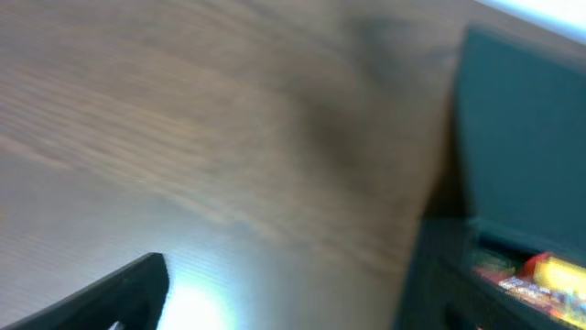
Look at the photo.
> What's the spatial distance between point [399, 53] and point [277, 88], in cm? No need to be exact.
Best guess: 15cm.
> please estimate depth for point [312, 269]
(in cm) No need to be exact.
29cm.
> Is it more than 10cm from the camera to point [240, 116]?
Yes.
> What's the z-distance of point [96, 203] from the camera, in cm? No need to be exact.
Maybe 28cm.
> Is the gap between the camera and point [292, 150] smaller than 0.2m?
No.
